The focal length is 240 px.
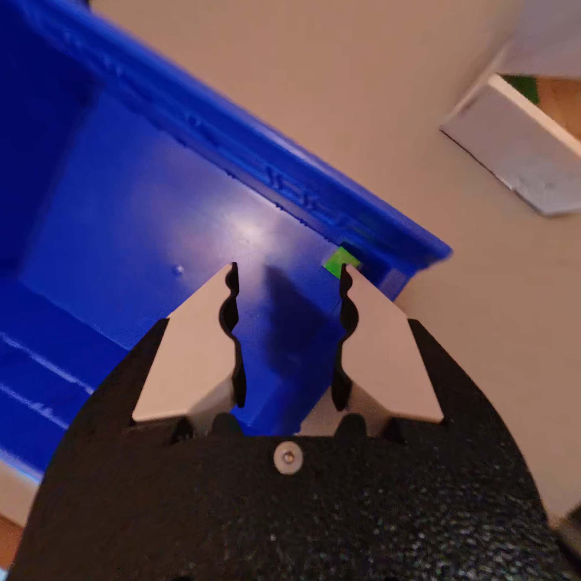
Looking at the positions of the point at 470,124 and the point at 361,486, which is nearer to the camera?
the point at 361,486

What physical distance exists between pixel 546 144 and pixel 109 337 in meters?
0.350

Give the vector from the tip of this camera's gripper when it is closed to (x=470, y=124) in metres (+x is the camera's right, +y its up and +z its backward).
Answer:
(0.120, 0.097, -0.011)

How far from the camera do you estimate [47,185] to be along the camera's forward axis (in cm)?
20.7

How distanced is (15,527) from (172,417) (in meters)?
0.413

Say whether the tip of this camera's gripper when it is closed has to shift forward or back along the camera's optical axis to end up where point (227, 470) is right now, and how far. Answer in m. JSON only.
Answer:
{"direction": "back", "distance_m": 0.105}

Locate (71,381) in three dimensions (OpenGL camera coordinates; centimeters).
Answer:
(-15.9, -6.6, -17.7)

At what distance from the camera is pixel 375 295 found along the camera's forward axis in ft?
0.346

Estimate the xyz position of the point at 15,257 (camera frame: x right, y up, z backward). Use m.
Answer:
(-0.245, 0.029, -0.217)

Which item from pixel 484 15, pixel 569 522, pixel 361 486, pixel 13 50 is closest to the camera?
pixel 361 486

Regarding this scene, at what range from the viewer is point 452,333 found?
20.8cm

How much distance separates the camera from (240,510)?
0.043 m

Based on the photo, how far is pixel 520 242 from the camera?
193 millimetres

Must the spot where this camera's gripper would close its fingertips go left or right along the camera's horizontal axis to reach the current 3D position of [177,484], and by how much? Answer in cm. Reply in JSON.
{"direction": "left", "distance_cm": 2.1}

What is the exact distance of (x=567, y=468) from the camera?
219 mm

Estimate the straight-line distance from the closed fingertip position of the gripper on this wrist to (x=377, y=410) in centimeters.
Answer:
10.3

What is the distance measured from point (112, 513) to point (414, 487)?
55mm

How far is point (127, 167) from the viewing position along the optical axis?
20.3 cm

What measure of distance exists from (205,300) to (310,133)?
0.164 meters

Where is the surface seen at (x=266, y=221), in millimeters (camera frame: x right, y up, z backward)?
(-20, 57, -202)

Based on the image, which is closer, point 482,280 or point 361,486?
point 361,486

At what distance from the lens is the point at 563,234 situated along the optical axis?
19.0cm

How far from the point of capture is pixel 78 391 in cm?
17.5

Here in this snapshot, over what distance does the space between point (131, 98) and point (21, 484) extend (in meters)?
0.392

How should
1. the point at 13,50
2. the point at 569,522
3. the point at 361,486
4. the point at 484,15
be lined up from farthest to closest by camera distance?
the point at 569,522
the point at 484,15
the point at 13,50
the point at 361,486

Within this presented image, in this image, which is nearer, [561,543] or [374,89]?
[374,89]

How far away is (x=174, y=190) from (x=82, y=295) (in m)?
0.128
